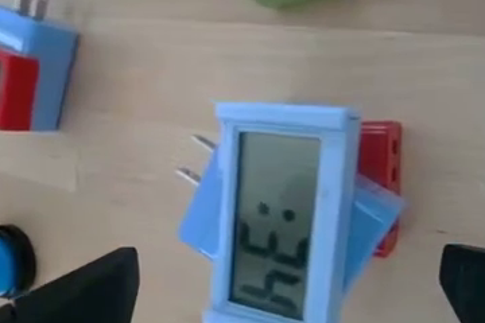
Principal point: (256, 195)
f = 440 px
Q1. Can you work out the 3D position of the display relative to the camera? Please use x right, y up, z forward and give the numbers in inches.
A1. (0.2, -0.3, 4.4)

